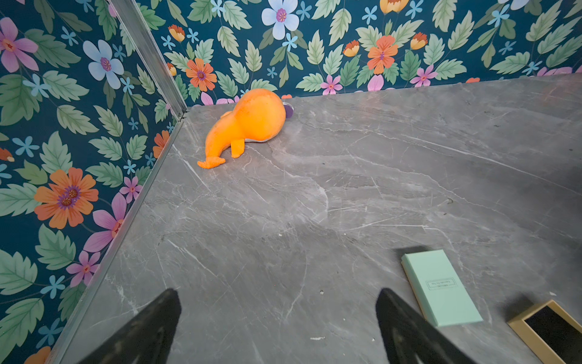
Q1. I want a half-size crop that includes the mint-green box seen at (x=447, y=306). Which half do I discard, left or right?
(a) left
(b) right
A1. a

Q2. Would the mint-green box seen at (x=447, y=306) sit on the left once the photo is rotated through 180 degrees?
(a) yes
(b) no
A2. a

